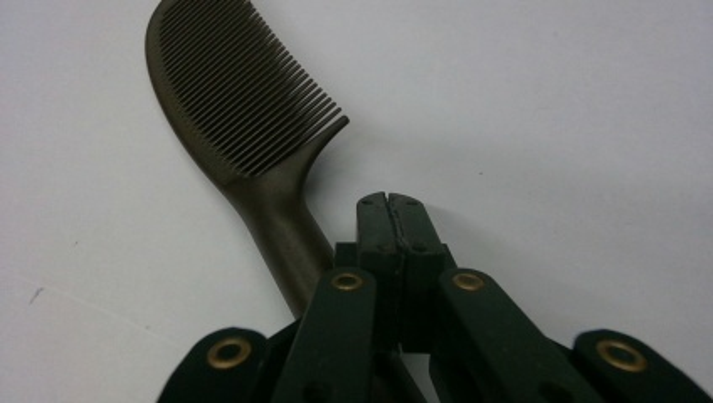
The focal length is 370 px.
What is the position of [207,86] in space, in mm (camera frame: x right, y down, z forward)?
(-48, -37, 118)

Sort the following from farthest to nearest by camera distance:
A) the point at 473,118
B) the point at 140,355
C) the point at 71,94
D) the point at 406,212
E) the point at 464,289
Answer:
the point at 71,94 → the point at 473,118 → the point at 140,355 → the point at 406,212 → the point at 464,289

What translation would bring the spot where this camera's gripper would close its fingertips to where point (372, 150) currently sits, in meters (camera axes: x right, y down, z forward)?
(-0.003, -0.024, 0.018)

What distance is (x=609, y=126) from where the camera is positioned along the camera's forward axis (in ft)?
0.414

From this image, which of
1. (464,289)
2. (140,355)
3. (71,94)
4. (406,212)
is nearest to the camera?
(464,289)

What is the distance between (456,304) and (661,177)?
0.334 feet

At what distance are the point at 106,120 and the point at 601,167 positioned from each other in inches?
7.26

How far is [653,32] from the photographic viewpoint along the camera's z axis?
14.0cm

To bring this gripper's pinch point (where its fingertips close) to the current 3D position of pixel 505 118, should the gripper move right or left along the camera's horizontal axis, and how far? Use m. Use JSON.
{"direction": "right", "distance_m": 0.045}

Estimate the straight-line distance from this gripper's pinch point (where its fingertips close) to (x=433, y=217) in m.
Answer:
0.017

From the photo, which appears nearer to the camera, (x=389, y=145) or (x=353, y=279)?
(x=353, y=279)

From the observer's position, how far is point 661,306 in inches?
4.08

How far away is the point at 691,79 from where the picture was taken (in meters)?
0.130

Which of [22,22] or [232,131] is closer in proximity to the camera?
[232,131]

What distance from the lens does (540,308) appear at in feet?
0.348

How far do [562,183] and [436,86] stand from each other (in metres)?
0.056

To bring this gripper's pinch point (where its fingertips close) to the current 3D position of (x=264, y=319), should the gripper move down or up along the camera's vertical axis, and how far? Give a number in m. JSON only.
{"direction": "down", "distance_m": 0.029}

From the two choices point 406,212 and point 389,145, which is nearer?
point 406,212

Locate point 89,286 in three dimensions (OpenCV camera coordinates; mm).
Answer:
(-88, 28, 120)

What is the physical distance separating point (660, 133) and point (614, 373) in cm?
11.0

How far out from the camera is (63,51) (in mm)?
163

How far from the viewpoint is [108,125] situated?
145 millimetres

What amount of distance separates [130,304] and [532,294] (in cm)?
12.5

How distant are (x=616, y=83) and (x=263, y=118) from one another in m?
0.126

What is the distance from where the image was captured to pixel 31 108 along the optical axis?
151mm

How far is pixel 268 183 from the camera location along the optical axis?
0.311 ft

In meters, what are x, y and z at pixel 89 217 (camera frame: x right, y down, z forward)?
(-0.095, 0.006, 0.129)
